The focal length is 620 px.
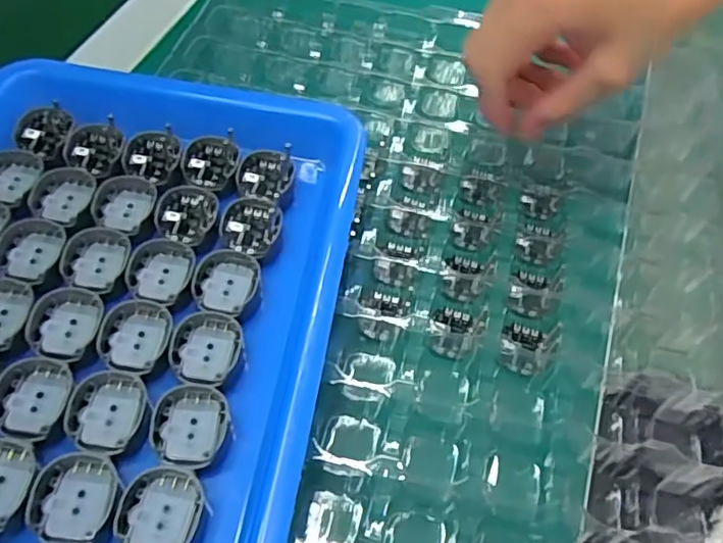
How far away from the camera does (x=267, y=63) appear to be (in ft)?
1.241

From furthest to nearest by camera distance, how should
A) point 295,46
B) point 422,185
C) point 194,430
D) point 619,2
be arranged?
point 295,46 > point 422,185 > point 619,2 > point 194,430

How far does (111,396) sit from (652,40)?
25.3 cm

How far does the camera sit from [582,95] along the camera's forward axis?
27.7cm

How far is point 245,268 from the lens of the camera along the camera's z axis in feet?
0.828

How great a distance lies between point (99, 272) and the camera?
0.247 metres

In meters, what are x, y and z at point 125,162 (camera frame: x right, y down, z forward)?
(-0.105, -0.048, 0.277)

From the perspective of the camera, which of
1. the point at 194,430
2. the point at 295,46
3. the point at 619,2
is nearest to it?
the point at 194,430

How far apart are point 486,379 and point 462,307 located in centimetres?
3.7

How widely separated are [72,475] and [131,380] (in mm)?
36

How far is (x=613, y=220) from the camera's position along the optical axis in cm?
31.8

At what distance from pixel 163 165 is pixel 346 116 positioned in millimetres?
85

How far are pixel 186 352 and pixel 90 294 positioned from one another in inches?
1.82

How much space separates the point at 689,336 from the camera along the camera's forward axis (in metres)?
0.280

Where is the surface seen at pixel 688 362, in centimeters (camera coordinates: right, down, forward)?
(14.4, 4.0, 27.3)

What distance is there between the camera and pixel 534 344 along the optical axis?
279mm

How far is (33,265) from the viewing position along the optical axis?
0.246m

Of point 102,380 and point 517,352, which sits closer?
point 102,380

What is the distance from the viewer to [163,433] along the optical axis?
0.691 ft

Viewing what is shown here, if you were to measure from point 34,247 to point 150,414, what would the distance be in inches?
3.57

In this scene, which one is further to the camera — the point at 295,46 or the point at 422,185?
the point at 295,46

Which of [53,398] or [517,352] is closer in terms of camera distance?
[53,398]

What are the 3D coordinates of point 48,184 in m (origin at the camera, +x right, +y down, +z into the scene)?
(-0.135, -0.038, 0.269)
